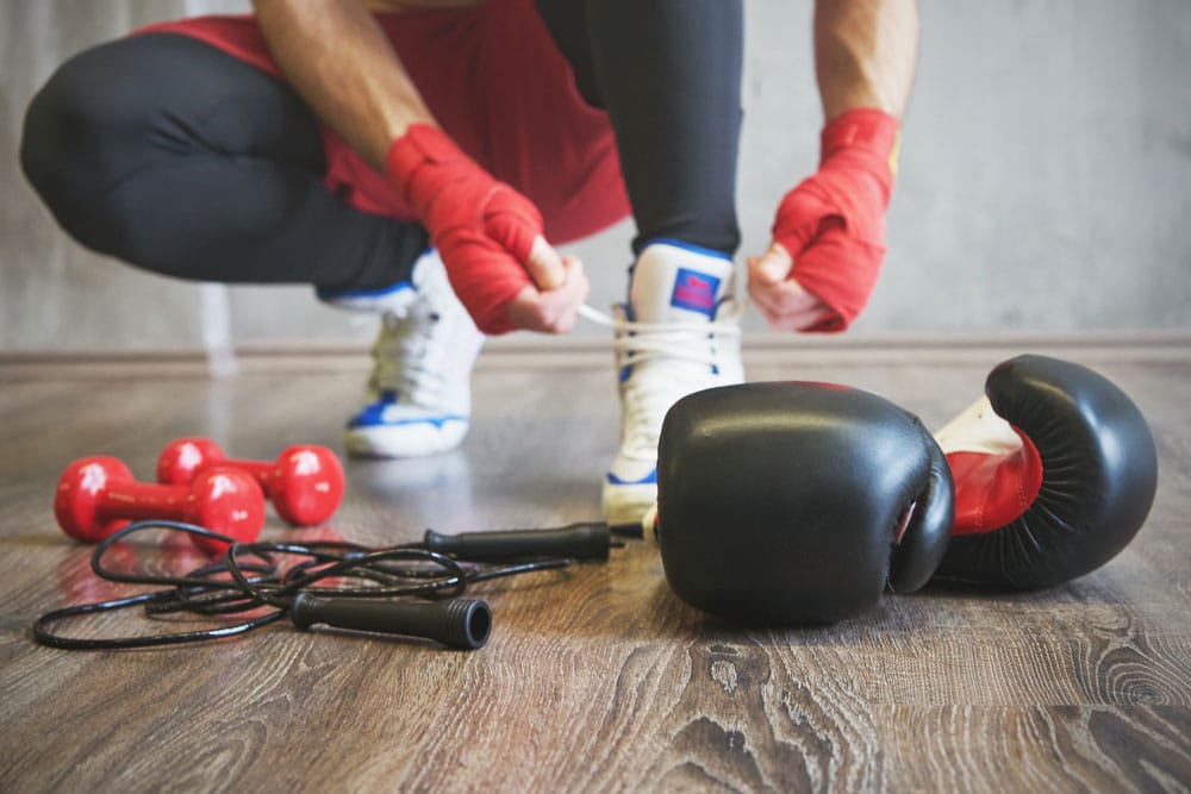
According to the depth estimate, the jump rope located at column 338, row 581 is 1.3 m from the camera.
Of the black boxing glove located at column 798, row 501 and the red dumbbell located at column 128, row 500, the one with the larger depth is the red dumbbell.
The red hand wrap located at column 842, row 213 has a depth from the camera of 1.4 m.
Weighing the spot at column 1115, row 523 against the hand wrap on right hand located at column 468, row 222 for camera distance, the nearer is the spot at column 1115, row 523.
